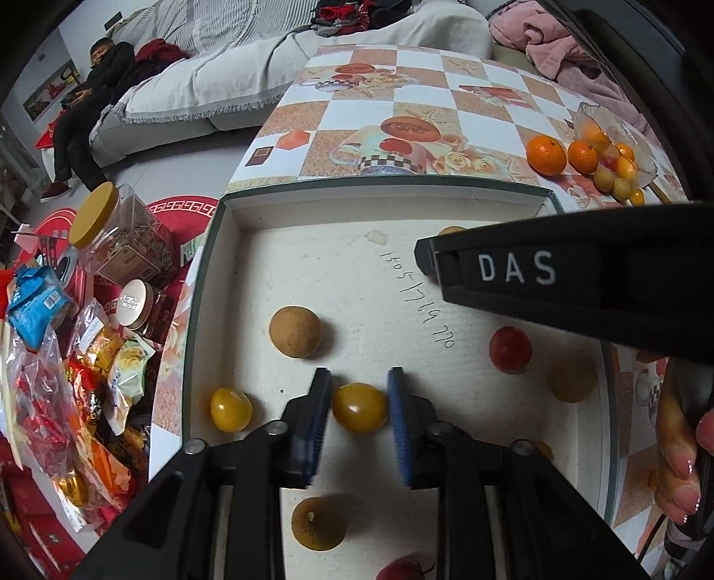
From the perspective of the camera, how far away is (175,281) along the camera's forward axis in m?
0.38

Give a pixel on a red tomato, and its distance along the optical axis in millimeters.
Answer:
(510, 349), 115 millimeters

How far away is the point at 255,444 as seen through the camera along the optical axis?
0.226 ft

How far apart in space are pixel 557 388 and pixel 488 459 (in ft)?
0.27

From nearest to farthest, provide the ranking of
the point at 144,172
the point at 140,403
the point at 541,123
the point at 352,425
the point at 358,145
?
the point at 352,425 < the point at 358,145 < the point at 541,123 < the point at 140,403 < the point at 144,172

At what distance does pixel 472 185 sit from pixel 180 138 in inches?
52.56

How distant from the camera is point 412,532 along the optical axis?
0.10 m

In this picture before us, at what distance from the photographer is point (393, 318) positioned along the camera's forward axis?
141 millimetres

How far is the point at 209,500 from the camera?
52mm

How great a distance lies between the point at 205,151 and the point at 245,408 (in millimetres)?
1414

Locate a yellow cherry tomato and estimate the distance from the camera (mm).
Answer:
(359,408), 106 mm

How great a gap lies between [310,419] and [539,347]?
12.9cm

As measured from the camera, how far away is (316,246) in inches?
6.28

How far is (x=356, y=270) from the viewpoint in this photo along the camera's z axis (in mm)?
152

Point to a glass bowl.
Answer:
(643, 156)

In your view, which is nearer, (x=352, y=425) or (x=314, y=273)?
(x=352, y=425)

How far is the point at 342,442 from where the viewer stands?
119 mm

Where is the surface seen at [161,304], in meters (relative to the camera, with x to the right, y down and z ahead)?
(-0.287, -0.001, 0.324)

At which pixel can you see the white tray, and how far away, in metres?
[214, 286], 0.133 metres

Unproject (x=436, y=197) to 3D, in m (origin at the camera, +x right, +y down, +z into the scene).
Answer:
(0.045, -0.063, 0.150)

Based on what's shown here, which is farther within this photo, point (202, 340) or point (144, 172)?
point (144, 172)
